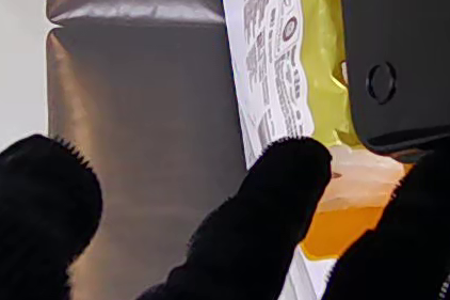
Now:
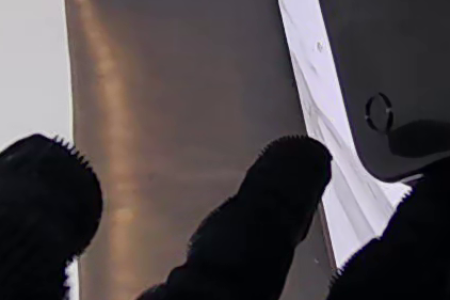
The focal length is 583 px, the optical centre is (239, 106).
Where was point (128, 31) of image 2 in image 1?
[99, 85]
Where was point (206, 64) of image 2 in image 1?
[164, 115]
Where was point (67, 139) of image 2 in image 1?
hidden
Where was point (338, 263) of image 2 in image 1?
hidden
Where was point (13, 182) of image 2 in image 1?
on the gripper
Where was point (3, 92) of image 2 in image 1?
out of view
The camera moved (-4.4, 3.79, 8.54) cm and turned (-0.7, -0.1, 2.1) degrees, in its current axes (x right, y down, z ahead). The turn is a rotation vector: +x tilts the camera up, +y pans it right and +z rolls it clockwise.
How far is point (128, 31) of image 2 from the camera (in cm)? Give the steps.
Match in image 1: (99, 85)
Lens distortion: small
Corrected for the turn = (99, 85) rotated by (0.7, 0.1, -2.1) degrees = (99, 83)
Disparity in y = 83 - 31 = 52 px
Pixels from centre = 83 - 106 = -23 px
Depth = (focal length · move down - pixels from centre · move ahead) / disparity = (583 · 3.79 - (-23) · 8.54) / 52 = (2209.57 - (-196.42)) / 52 = 2405.99 / 52 = 46.3 cm
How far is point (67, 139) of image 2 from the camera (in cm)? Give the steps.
Match in image 1: hidden, so can't triangulate
Estimated depth ≈ 42.7 cm
